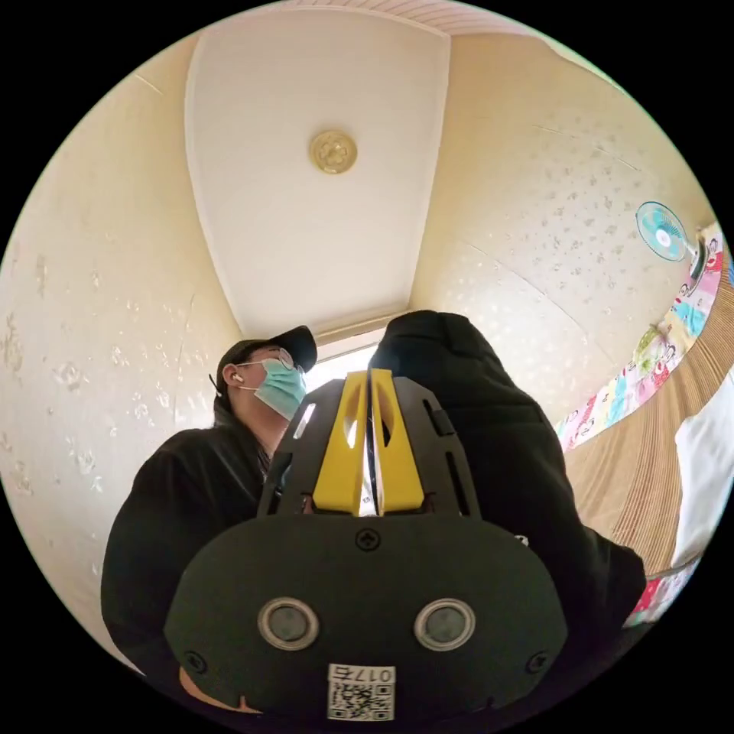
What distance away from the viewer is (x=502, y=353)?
1.96m

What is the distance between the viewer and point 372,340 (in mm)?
2981
